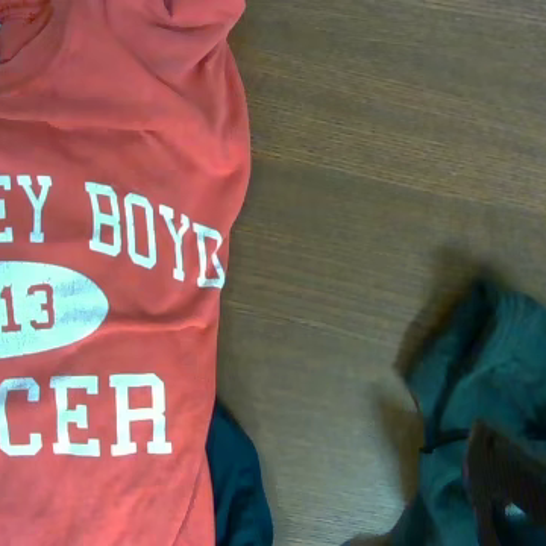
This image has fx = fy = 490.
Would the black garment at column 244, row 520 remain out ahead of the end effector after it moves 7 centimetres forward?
yes

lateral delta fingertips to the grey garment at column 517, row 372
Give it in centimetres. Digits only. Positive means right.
18.4

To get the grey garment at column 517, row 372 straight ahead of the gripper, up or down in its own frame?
down

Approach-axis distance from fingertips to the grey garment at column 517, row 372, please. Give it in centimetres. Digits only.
18.4

